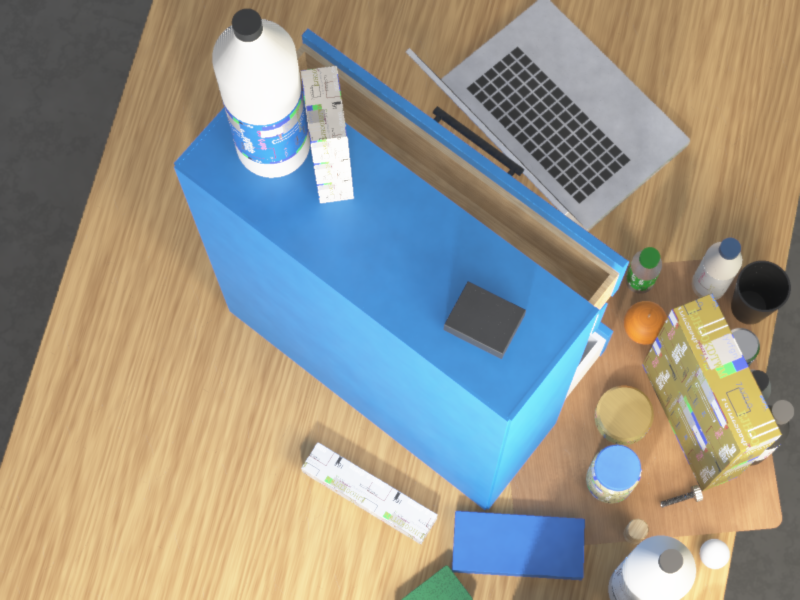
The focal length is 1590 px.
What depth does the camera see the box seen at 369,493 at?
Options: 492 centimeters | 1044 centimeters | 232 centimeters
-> 232 centimeters
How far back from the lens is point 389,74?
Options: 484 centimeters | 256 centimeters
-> 256 centimeters
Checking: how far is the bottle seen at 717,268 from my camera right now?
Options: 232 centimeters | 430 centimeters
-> 232 centimeters
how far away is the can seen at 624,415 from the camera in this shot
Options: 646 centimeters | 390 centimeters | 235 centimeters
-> 235 centimeters
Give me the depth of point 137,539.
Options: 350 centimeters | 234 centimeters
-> 234 centimeters
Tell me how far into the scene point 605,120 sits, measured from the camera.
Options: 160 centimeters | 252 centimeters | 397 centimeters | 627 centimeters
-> 252 centimeters
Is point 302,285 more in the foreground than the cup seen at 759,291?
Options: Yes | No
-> Yes
